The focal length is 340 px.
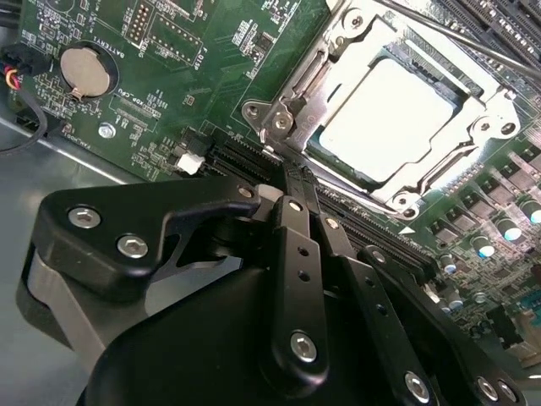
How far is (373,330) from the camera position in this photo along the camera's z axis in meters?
0.075

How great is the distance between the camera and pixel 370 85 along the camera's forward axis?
128 millimetres

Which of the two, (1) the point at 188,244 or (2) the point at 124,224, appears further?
(1) the point at 188,244

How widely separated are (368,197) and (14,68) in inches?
6.23

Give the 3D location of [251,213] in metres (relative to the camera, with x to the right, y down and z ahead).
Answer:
(-0.006, 0.004, 0.110)

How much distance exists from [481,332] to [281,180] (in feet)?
0.591

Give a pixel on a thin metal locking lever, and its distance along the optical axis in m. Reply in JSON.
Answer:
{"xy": [473, 46], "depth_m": 0.124}

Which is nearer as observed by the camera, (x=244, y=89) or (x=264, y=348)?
(x=264, y=348)

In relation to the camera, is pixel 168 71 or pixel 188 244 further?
pixel 168 71

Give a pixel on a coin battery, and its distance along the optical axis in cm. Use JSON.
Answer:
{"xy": [85, 69], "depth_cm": 13.5}

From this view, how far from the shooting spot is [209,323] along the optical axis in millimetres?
66

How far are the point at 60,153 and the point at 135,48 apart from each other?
0.063 m

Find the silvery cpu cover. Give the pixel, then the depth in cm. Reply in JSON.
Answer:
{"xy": [452, 156], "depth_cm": 14.7}

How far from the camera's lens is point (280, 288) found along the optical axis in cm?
7.5

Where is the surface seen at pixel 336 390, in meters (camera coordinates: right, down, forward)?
(0.013, 0.036, 0.064)

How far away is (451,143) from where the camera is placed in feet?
0.465

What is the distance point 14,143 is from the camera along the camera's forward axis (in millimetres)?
146

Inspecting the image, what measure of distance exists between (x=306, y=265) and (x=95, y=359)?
0.167 ft

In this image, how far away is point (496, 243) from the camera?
17.8 centimetres

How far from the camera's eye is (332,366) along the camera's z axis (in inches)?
2.71
